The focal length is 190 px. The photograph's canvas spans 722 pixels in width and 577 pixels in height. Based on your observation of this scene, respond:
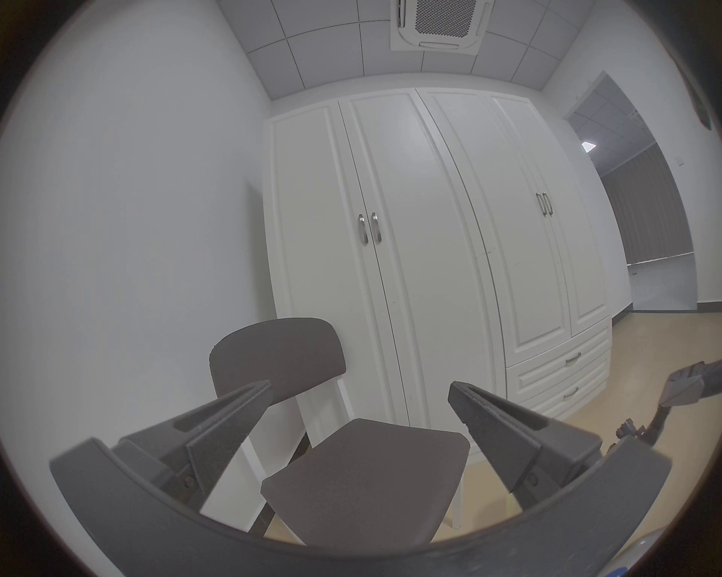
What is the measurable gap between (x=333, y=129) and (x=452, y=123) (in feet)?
1.758

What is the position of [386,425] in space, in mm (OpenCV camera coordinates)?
(73, 397, 493)

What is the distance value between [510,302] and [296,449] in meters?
1.217

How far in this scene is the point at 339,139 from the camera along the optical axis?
69.8 cm

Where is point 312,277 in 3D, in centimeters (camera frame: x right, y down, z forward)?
(-17.1, -4.0, 67.3)

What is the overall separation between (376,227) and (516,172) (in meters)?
0.698

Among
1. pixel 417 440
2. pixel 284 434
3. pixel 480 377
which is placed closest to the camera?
pixel 417 440

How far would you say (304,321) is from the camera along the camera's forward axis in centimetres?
55.8

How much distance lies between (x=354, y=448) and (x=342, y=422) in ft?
0.785

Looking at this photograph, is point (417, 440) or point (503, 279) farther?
point (503, 279)

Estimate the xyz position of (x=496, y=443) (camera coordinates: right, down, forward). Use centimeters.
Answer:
(4.7, 5.3, 4.7)

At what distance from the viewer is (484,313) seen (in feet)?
2.036

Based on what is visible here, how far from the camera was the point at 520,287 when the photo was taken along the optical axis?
2.010 feet

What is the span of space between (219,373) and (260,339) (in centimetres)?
12.7

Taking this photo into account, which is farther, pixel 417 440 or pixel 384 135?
pixel 384 135

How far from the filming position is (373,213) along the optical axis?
26.02 inches

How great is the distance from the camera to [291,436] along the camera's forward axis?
827mm

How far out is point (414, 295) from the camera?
644mm

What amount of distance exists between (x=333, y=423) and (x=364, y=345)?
0.335m

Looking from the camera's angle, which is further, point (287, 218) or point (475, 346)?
point (287, 218)

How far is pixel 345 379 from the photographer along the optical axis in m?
0.644

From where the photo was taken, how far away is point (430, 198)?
65.6cm

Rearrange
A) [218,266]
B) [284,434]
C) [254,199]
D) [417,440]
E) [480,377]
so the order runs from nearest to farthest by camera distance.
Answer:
[417,440] < [480,377] < [218,266] < [284,434] < [254,199]
